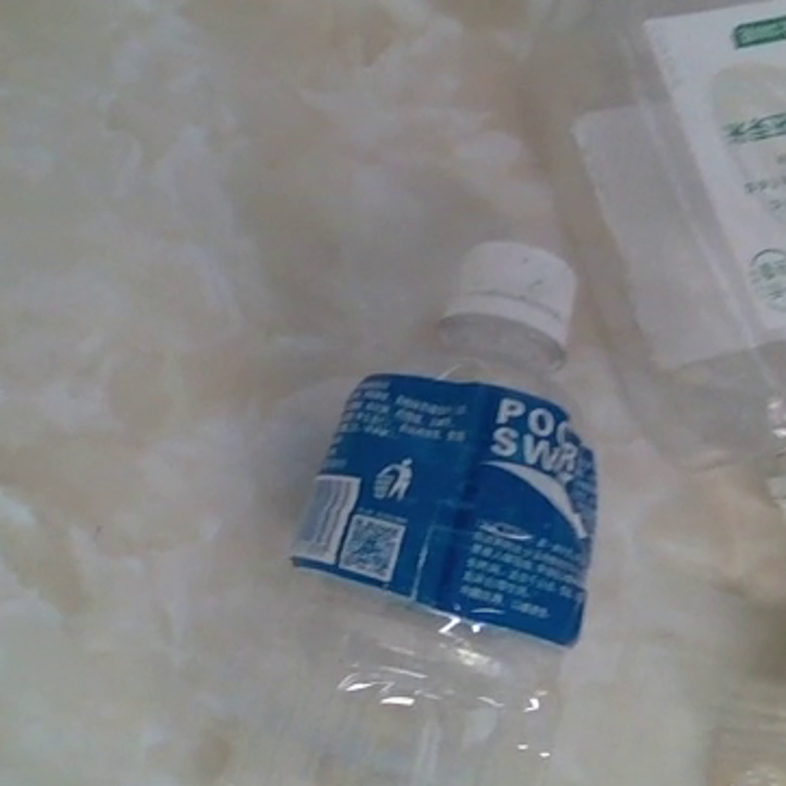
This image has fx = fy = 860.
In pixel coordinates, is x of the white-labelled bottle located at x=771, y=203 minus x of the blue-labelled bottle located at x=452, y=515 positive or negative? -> positive
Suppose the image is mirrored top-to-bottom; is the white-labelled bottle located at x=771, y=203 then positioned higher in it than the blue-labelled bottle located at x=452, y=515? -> no
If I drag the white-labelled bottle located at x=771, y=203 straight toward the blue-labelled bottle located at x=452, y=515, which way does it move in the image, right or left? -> left
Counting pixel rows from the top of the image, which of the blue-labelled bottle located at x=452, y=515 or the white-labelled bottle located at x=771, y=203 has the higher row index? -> the blue-labelled bottle
